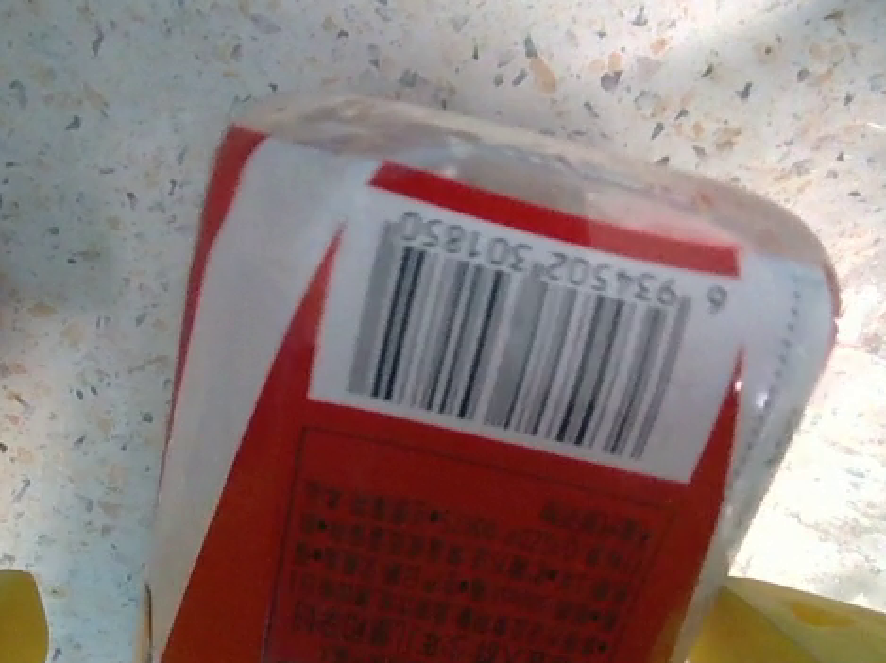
> Left of the end effector or right of it, where's the red-labelled bottle at pixel <488, 533>?
[1] left [2] right
2
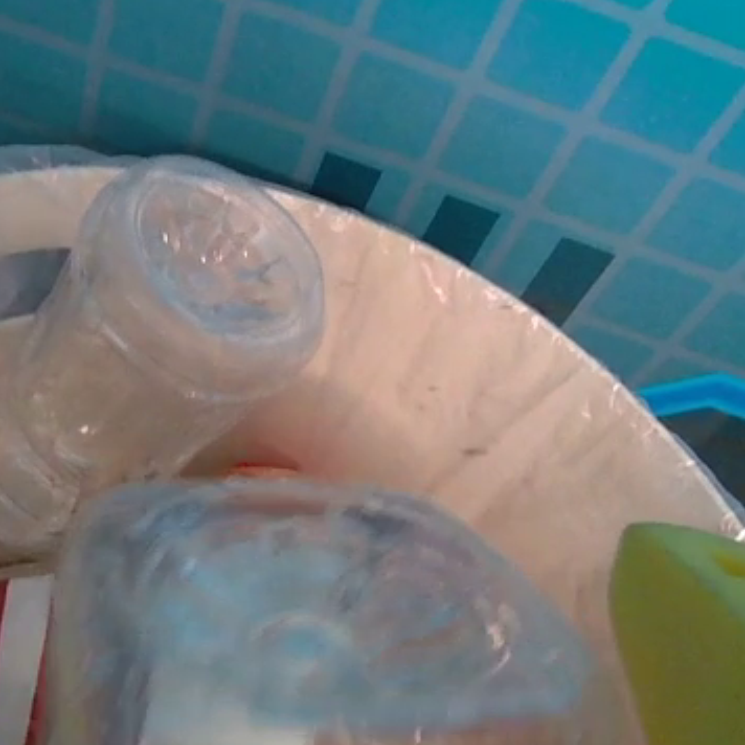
> Left of the end effector or right of it, where's the bin at pixel <532, 394>?
[1] left [2] right
2
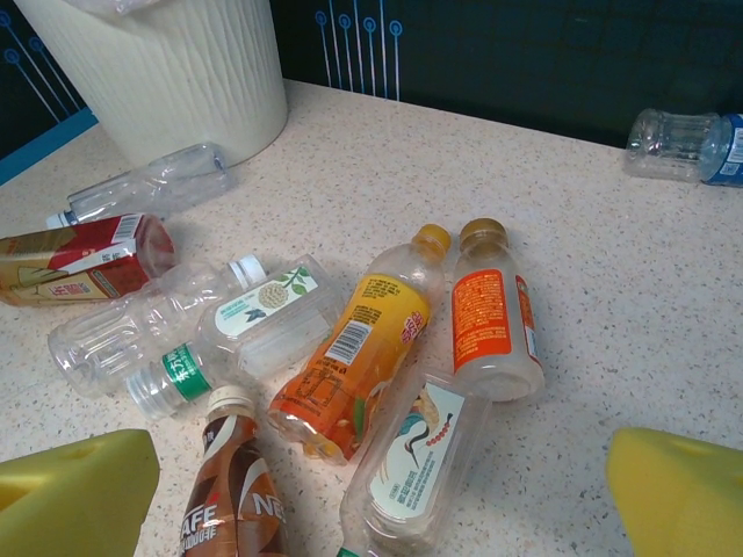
> Left of the end effector or right of it, where's the brown coffee bottle at pixel <232, 499>?
[1] left [2] right
1
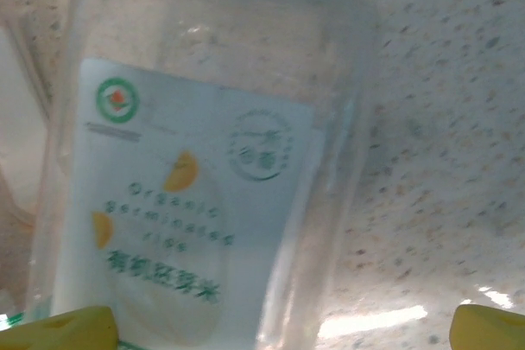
> Left of the end effector or right of it, where's the white-labelled bottle at pixel <199, 228>?
[1] left [2] right
1
